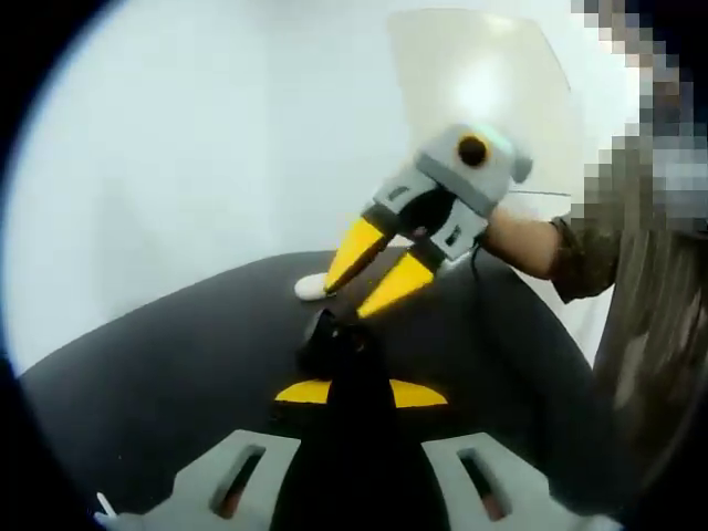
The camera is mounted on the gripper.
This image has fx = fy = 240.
Tell me which of the small white earphone seen at x=312, y=287 and the spot at pixel x=477, y=328 is more distant from the lens. small white earphone seen at x=312, y=287
Is the camera closer to the spot at pixel x=472, y=113 than to the spot at pixel x=346, y=82? Write 1 for yes and 0 for no. 1
For the spot at pixel x=243, y=266 and the spot at pixel x=492, y=383, whose distance to the camera is larger? spot at pixel x=243, y=266
how far the small white earphone seen at x=312, y=287 from the spot at pixel x=243, y=266
Report lengths in centimetres. 45.4
Figure out whether the spot at pixel x=440, y=357 or the spot at pixel x=422, y=341 is nearer the camera. spot at pixel x=440, y=357
What's the spatial distance between the spot at pixel x=422, y=341 and the spot at pixel x=477, y=328 (centimetres)? 5.2
how far away is the spot at pixel x=440, y=357 from the spot at pixel x=472, y=113
Report lengths in centimetres. 64.1
